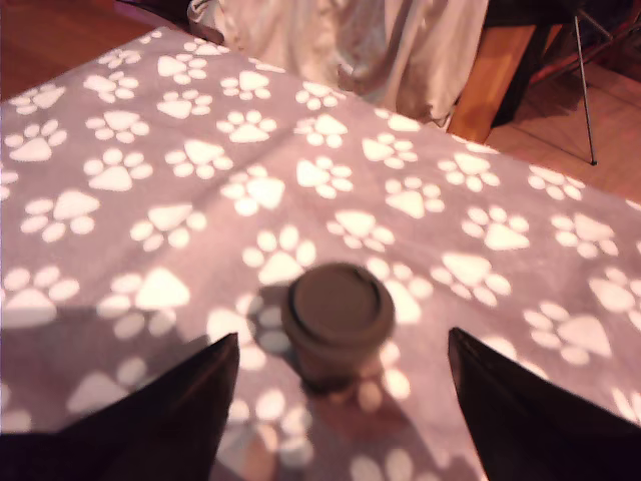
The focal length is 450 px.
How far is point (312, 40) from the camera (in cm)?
46.9
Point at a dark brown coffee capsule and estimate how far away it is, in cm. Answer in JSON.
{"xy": [338, 323], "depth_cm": 13.2}
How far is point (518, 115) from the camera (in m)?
1.811
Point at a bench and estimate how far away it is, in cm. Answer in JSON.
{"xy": [150, 181], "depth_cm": 22.7}
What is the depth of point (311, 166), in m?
0.246
